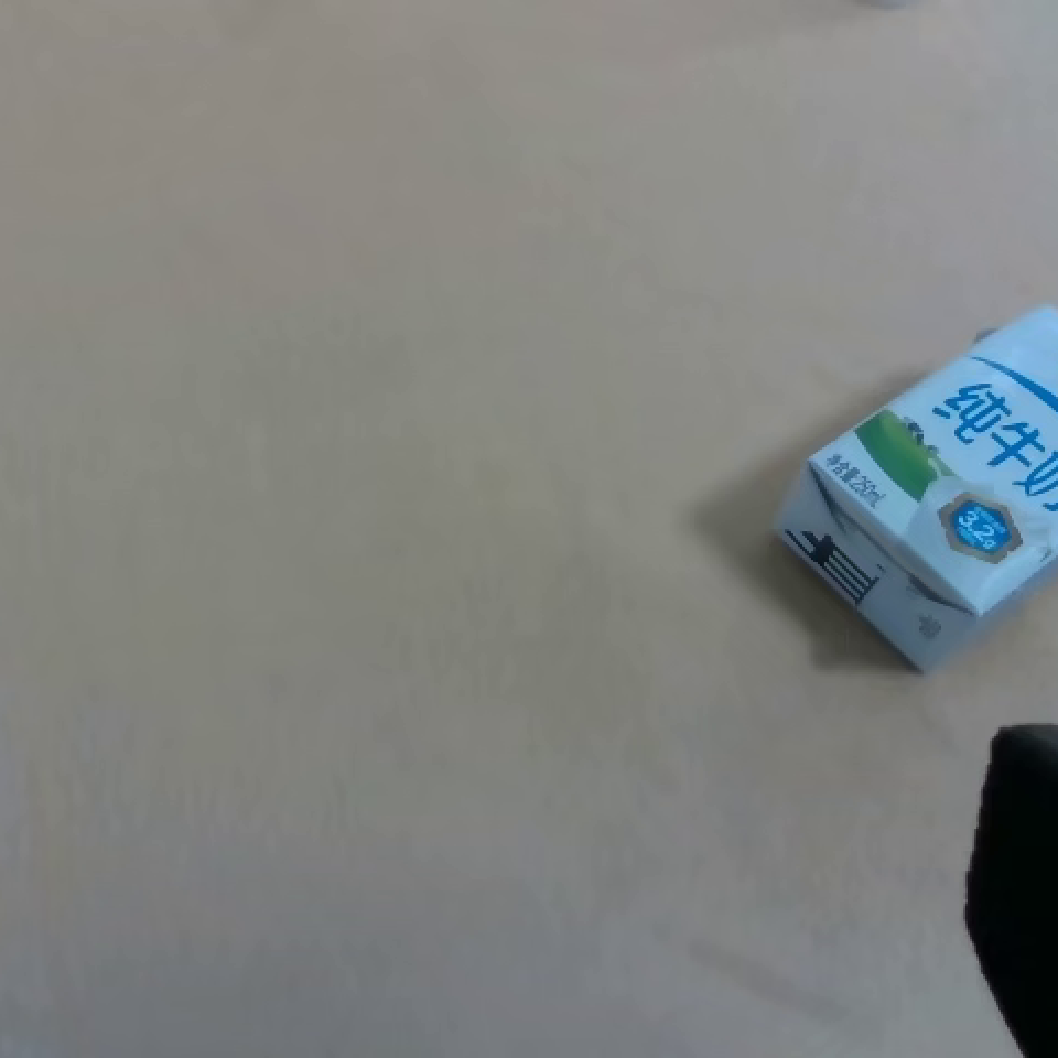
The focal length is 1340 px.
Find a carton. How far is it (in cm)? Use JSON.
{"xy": [962, 519], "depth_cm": 37.5}
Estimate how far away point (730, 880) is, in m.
0.362
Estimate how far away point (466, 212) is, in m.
0.502
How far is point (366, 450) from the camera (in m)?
0.440
